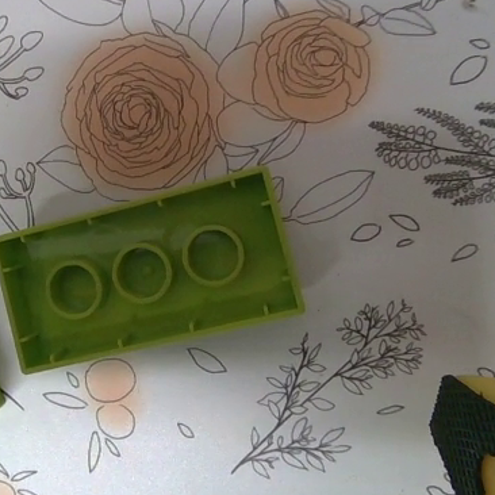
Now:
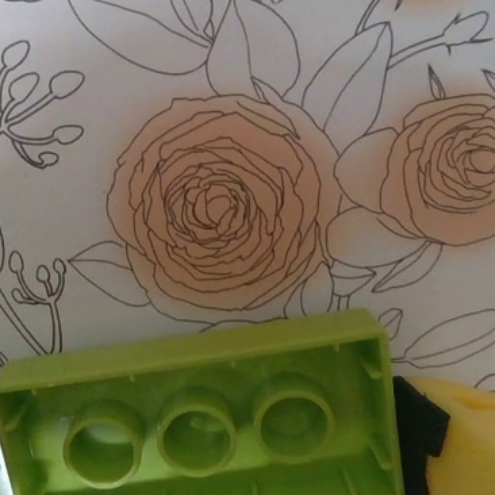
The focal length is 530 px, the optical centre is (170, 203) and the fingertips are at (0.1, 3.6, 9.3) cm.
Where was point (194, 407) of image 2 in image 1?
[138, 245]
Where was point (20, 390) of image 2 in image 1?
[13, 238]
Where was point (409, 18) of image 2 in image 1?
out of view
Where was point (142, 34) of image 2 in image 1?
[79, 2]
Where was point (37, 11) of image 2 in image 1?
out of view
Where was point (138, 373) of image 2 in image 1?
[93, 217]
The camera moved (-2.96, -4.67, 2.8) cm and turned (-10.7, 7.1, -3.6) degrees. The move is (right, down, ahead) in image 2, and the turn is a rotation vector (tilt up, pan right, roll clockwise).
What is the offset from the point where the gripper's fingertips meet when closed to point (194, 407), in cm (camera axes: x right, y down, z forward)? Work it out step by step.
Same point in image 1: (138, 245)
Lens distortion: small
With the camera's turn undone = (138, 245) rotated by (10.7, -7.1, 3.6) degrees = (71, 141)
Shift in y = 141 - 407 = -266 px
Pixels from centre = 141 - 203 = -62 px
Depth = (focal length · move down - pixels from centre · move ahead) / shift = (530 · (-4.67) - (-62) · 2.8) / (-266) = (-2475.1 - (-173.6)) / (-266) = -2301.5 / (-266) = 8.7 cm
Right of the camera = (x - centre x) · depth / focal length = (194 - 170) · 8.7 / 530 = 0.4 cm
Down from the camera = (y - centre y) · depth / focal length = (407 - 203) · 8.7 / 530 = 3.3 cm
From the fingertips = (right, down, depth) - fingertips = (0.4, 3.3, 8.7) - (0.1, 3.6, 9.3) = (0.3, -0.3, -0.6) cm
Between the fingers? yes
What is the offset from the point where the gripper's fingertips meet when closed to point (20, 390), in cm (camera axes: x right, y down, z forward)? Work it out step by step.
Same point in image 1: (13, 238)
Lens distortion: small
With the camera's turn undone = (13, 238) rotated by (10.7, -7.1, 3.6) degrees = (-62, 125)
Shift in y = 125 - 390 = -265 px
Pixels from centre = 125 - 203 = -78 px
Depth = (focal length · move down - pixels from centre · move ahead) / shift = (530 · (-4.67) - (-78) · 2.8) / (-265) = (-2475.1 - (-218.4)) / (-265) = -2256.7 / (-265) = 8.5 cm
Right of the camera = (x - centre x) · depth / focal length = (20 - 170) · 8.5 / 530 = -2.4 cm
Down from the camera = (y - centre y) · depth / focal length = (390 - 203) · 8.5 / 530 = 3.0 cm
From the fingertips = (right, down, depth) - fingertips = (-2.4, 3.0, 8.5) - (0.1, 3.6, 9.3) = (-2.5, -0.6, -0.8) cm
Between the fingers? maybe
